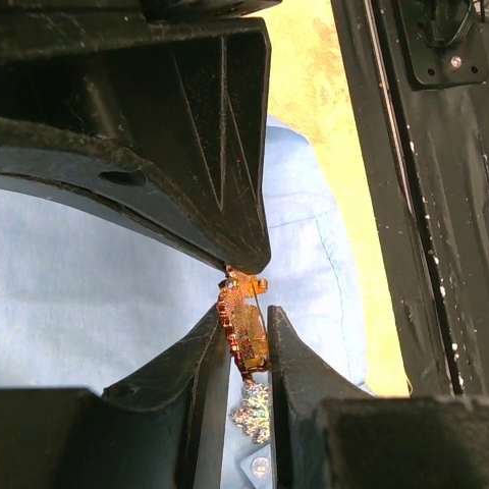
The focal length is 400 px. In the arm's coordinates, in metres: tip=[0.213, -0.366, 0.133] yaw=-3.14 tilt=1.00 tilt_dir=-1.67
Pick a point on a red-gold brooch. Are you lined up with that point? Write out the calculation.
Red-gold brooch: pixel (242, 324)
Where the gripper would land, going straight down: (249, 313)
Offset right in the picture ≈ -0.005 m
Offset up in the picture ≈ -0.003 m
Picture right, in the arm's axes = (cos(yaw), sin(yaw)) = (cos(-3.14), sin(-3.14)) = (-1.000, -0.002)
Picture up, in the arm's axes = (-sin(yaw), cos(yaw)) = (0.002, -1.000)
Move = offset right × picture right + offset up × picture up = -0.005 × (-1.000, -0.002) + (-0.003) × (0.002, -1.000) = (0.005, 0.003) m
New position = tip + move = (0.213, -0.366) + (0.005, 0.003) = (0.218, -0.363) m
Length of the move = √(0.005² + 0.003²) = 0.006 m
Lined up (within 0.02 m)? 0.006 < 0.02, so yes
